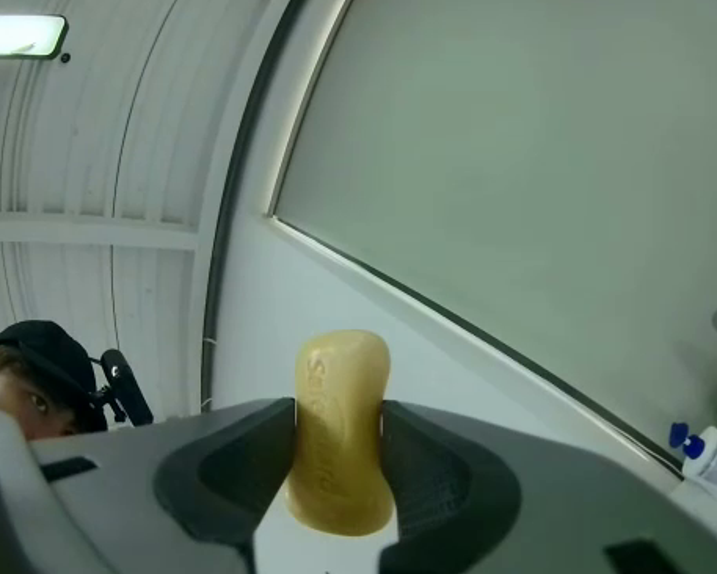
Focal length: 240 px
camera-to-spot at column 231, row 385 distance (centimetres): 126.2
the spot at column 485, row 167 depth (centimetres): 52.0
depth at the spot at column 317, row 74 (centimetres): 94.4
the spot at column 154, row 347 ↔ the spot at column 231, row 385 distance (centimetres): 67.5
est. distance the spot at column 485, row 167 to the spot at column 485, row 262 (centimetres): 24.1
